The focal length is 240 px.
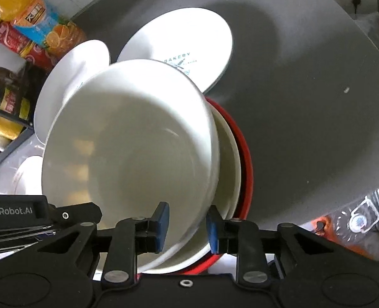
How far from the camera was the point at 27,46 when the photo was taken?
36.8 centimetres

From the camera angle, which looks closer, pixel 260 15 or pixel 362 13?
pixel 260 15

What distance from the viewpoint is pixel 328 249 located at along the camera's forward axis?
66 millimetres

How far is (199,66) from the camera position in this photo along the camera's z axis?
27.9 centimetres

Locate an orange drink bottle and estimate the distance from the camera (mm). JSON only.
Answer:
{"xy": [27, 13], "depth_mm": 285}

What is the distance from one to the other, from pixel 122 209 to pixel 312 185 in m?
0.175

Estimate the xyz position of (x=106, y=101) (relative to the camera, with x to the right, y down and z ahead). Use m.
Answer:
(-0.065, -0.041, 0.173)

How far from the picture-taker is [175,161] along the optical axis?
183 millimetres

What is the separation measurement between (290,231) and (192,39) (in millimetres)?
284

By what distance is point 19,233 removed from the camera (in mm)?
94

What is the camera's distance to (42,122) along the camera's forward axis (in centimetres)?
36.8

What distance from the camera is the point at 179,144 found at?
0.181 meters

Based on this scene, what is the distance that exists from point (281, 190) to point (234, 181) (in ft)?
0.295

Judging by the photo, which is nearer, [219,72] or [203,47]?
[219,72]

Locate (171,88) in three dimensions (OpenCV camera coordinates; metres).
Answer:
(-0.012, -0.043, 0.149)

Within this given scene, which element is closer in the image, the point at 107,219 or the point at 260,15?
the point at 107,219

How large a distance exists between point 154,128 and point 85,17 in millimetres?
400

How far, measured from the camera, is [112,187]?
0.196 m
